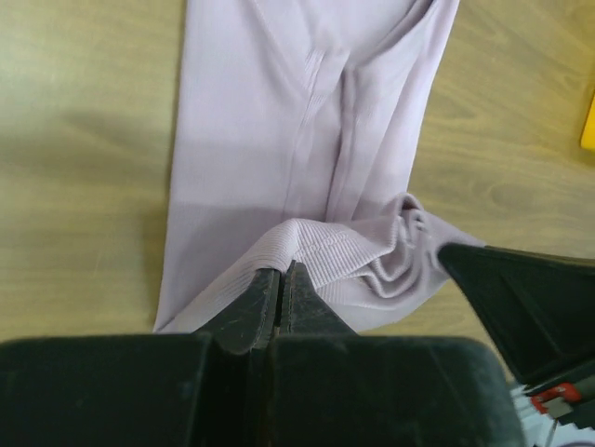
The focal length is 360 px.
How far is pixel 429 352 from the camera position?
33mm

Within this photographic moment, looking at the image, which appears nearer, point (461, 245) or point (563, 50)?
point (461, 245)

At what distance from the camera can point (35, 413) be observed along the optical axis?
3.0 centimetres

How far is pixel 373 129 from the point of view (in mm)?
253

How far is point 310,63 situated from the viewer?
8.90 inches

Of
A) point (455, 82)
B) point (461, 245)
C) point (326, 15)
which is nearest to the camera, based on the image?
point (461, 245)

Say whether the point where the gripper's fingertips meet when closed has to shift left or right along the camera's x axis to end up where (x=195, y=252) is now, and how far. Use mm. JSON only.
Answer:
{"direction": "left", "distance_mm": 57}

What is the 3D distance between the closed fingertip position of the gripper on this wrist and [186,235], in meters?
0.090

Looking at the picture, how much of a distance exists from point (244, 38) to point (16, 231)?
0.154 meters

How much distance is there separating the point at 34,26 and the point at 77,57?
18 millimetres

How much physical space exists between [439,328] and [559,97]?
29.5 centimetres

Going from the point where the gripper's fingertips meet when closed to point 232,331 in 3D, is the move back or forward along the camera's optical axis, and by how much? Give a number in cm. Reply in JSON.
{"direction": "back", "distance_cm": 7.2}

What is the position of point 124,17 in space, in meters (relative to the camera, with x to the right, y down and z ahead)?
(-0.086, -0.103, 0.175)

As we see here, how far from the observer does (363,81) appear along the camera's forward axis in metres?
0.241

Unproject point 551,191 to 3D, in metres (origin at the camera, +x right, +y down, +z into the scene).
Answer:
(0.318, -0.047, 0.455)

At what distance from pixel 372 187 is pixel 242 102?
0.110 meters

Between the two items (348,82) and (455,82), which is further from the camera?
(455,82)

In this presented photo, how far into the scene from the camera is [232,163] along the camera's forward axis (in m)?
0.217

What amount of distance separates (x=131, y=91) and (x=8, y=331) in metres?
0.136

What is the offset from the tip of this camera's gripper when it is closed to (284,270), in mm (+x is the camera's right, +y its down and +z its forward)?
(0, -1, -21)

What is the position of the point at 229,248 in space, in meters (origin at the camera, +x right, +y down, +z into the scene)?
(-0.044, 0.012, 0.227)

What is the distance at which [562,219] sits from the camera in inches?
19.35

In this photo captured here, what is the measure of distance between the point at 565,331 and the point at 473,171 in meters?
0.219

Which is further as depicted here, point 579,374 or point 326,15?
point 326,15

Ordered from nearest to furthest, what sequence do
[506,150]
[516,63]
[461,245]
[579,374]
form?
1. [579,374]
2. [461,245]
3. [516,63]
4. [506,150]

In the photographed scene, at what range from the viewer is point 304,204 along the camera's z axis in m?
0.249

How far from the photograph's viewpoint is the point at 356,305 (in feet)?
0.585
